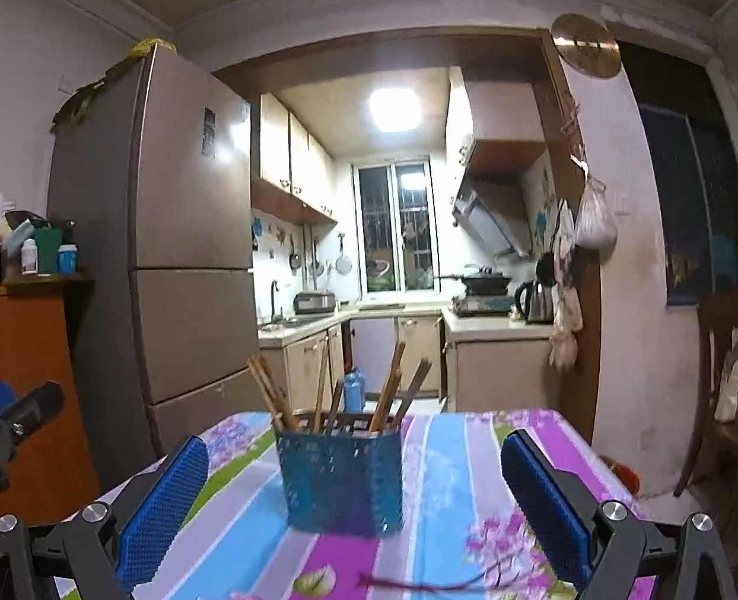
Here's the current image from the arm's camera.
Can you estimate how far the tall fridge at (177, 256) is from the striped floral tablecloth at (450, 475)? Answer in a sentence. It comes to 86.8 cm.
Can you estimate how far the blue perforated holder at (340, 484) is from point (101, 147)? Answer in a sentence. It comes to 111.9 cm.
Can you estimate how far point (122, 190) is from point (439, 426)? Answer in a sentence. It comes to 97.4 cm.
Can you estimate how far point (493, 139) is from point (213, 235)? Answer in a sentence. It comes to 127.9 cm.
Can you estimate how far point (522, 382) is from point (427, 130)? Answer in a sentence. It comes to 231.7 cm.
